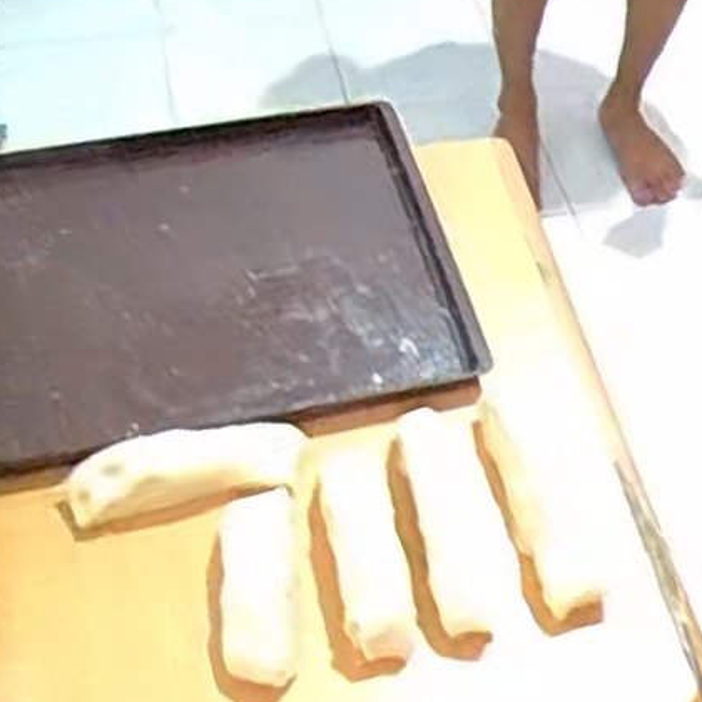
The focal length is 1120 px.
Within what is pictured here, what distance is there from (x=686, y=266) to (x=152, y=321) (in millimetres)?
1346

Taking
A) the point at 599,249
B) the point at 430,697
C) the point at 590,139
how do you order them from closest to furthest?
the point at 430,697
the point at 599,249
the point at 590,139

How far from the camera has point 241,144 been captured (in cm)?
75.9

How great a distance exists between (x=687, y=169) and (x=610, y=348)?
12.37 inches

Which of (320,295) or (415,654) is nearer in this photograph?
(415,654)

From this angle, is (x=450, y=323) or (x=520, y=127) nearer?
(x=450, y=323)

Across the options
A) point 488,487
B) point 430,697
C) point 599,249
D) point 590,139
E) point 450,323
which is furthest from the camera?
point 590,139

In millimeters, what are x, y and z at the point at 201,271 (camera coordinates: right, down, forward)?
(-92, -49, 691)

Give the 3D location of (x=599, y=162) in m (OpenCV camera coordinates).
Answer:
(0.451, -0.341, 2.020)

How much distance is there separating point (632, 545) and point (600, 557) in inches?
0.69

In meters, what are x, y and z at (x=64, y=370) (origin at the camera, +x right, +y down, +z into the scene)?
(-0.166, 0.011, 0.654)

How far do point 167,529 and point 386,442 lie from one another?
0.126 meters

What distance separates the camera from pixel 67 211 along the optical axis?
0.709 m

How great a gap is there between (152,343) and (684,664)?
1.107ft

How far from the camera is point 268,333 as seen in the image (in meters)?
0.666

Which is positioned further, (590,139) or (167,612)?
(590,139)

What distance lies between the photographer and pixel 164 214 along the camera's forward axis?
72.2 centimetres

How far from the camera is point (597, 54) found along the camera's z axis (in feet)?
6.156

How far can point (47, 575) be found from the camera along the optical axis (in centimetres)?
57.5

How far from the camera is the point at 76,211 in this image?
0.709 meters

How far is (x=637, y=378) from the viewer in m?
1.864

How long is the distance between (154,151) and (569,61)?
1253 mm

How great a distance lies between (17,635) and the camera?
555 mm
